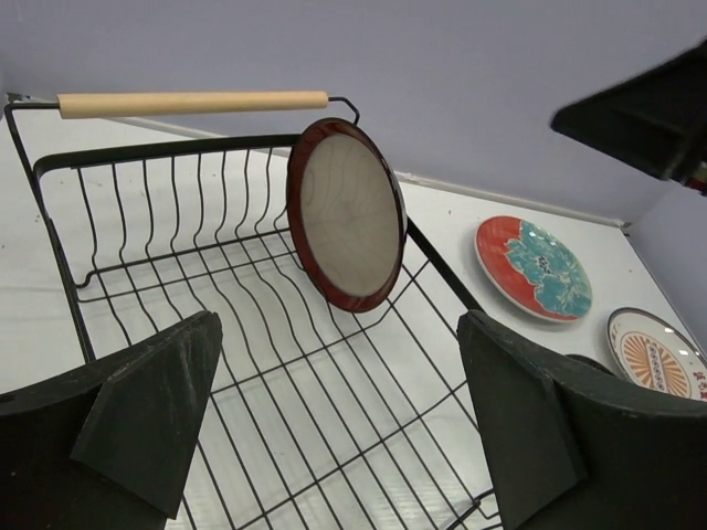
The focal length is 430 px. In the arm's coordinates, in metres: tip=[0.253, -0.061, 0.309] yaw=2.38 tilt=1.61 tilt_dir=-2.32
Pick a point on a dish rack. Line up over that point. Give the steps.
Dish rack: at (339, 425)
Going straight down, the gripper lands at: (238, 511)
Error right in the picture ≈ 0.086 m
Error up in the picture ≈ 0.085 m
Picture right, in the arm's axes = (cos(yaw), sin(yaw)) = (cos(2.38), sin(2.38)) = (-0.724, 0.690)
Picture up, in the arm's axes = (-sin(yaw), cos(yaw)) = (-0.690, -0.724)
Move = error right · picture right + error up · picture up = 0.086 · (-0.724, 0.690) + 0.085 · (-0.690, -0.724) = (-0.121, -0.002) m
Goal = tip + move = (0.253, -0.061) + (-0.121, -0.002) = (0.132, -0.063) m
Distance to move = √((-0.121)² + (-0.002)²) = 0.121 m
Lined up to begin with (within 0.02 m)? 0.121 ≥ 0.02, so no
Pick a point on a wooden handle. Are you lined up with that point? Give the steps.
Wooden handle: at (74, 105)
Going straight down, the gripper lands at: (238, 511)
Error right in the picture ≈ -0.184 m
Error up in the picture ≈ 0.220 m
Picture right, in the arm's axes = (cos(yaw), sin(yaw)) = (cos(2.38), sin(2.38)) = (-0.724, 0.690)
Picture up, in the arm's axes = (-sin(yaw), cos(yaw)) = (-0.690, -0.724)
Move = error right · picture right + error up · picture up = -0.184 · (-0.724, 0.690) + 0.220 · (-0.690, -0.724) = (-0.019, -0.286) m
Goal = tip + move = (0.253, -0.061) + (-0.019, -0.286) = (0.234, -0.347) m
Distance to move = √((-0.019)² + (-0.286)²) = 0.287 m
Lined up (within 0.02 m)? 0.287 ≥ 0.02, so no
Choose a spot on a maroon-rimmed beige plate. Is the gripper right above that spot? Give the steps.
Maroon-rimmed beige plate: at (347, 218)
Going straight down, the gripper lands at: (238, 511)
Error right in the picture ≈ 0.054 m
Error up in the picture ≈ 0.256 m
Picture right, in the arm's axes = (cos(yaw), sin(yaw)) = (cos(2.38), sin(2.38)) = (-0.724, 0.690)
Picture up, in the arm's axes = (-sin(yaw), cos(yaw)) = (-0.690, -0.724)
Move = error right · picture right + error up · picture up = 0.054 · (-0.724, 0.690) + 0.256 · (-0.690, -0.724) = (-0.216, -0.148) m
Goal = tip + move = (0.253, -0.061) + (-0.216, -0.148) = (0.037, -0.209) m
Distance to move = √((-0.216)² + (-0.148)²) = 0.262 m
Lined up (within 0.02 m)? 0.262 ≥ 0.02, so no
